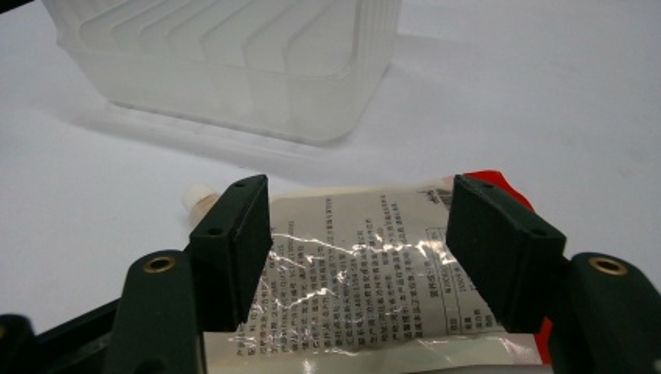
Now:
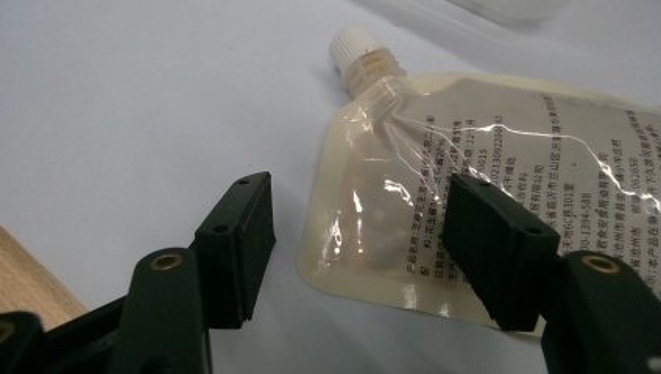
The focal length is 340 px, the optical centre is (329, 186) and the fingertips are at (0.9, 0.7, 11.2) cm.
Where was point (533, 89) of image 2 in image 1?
[327, 193]
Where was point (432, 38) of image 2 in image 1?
[267, 170]
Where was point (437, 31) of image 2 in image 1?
[271, 164]
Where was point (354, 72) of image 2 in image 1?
[196, 215]
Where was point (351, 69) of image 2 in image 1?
[194, 213]
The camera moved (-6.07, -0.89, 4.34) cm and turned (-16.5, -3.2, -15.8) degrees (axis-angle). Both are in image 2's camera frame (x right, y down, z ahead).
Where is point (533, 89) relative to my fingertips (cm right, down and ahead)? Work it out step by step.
Match in image 1: (327, 193)
Lens distortion: small
Corrected for the turn = (327, 193) rotated by (16.5, 3.2, 15.8) degrees = (358, 96)
Disparity in x = 358 - 533 = -175 px
Pixels from centre = 358 - 329 = 29 px
Depth = (focal length * move right - pixels from centre * move ahead) / disparity = (340 * (-6.07) - 29 * 4.34) / (-175) = (-2063.8 - 125.86) / (-175) = -2189.66 / (-175) = 12.5 cm
Right of the camera = (x - centre x) * depth / focal length = (533 - 329) * 12.5 / 340 = 7.5 cm
Down from the camera = (y - centre y) * depth / focal length = (89 - 186) * 12.5 / 340 = -3.6 cm
From the fingertips = (right, down, depth) - fingertips = (7.5, -3.6, 12.5) - (0.9, 0.7, 11.2) = (6.6, -4.3, 1.3) cm
Between the fingers? no
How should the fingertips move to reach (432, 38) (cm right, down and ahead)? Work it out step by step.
Match in image 1: (267, 170)
Lens distortion: small
Corrected for the turn = (267, 170) rotated by (16.5, 3.2, 15.8) degrees = (304, 54)
Disparity in x = 304 - 432 = -128 px
Pixels from centre = 304 - 329 = -25 px
Depth = (focal length * move right - pixels from centre * move ahead) / disparity = (340 * (-6.07) - (-25) * 4.34) / (-128) = (-2063.8 - (-108.5)) / (-128) = -1955.3 / (-128) = 15.3 cm
Right of the camera = (x - centre x) * depth / focal length = (432 - 329) * 15.3 / 340 = 4.6 cm
Down from the camera = (y - centre y) * depth / focal length = (38 - 186) * 15.3 / 340 = -6.7 cm
From the fingertips = (right, down, depth) - fingertips = (4.6, -6.7, 15.3) - (0.9, 0.7, 11.2) = (3.7, -7.4, 4.1) cm
Between the fingers? no
